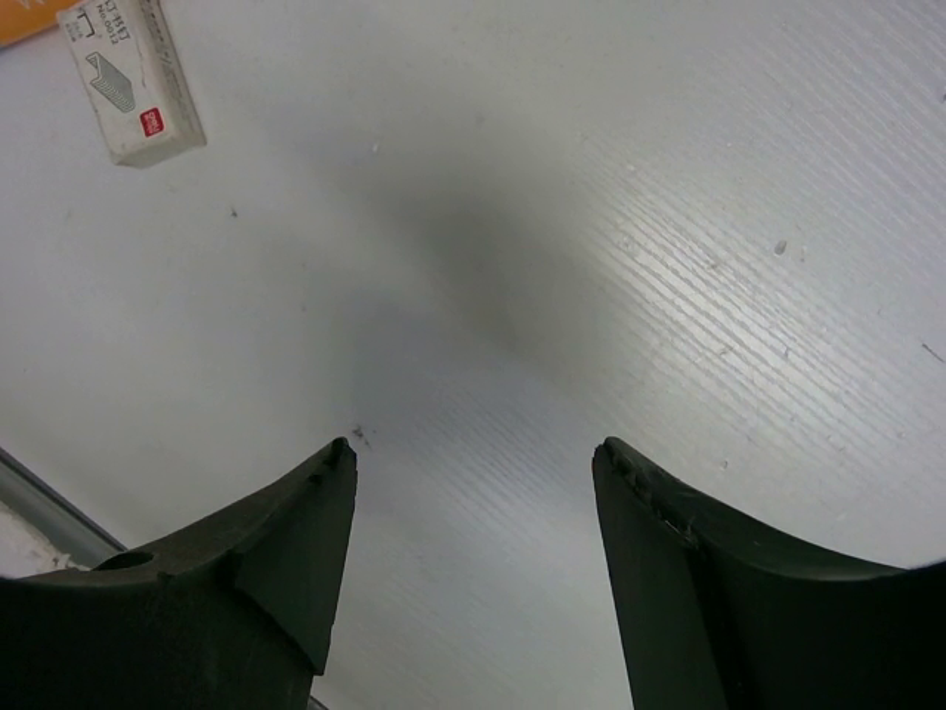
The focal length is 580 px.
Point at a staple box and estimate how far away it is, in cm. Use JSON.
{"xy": [130, 82], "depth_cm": 20.1}
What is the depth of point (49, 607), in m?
0.04
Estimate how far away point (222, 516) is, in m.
0.09
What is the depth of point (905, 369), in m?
0.20
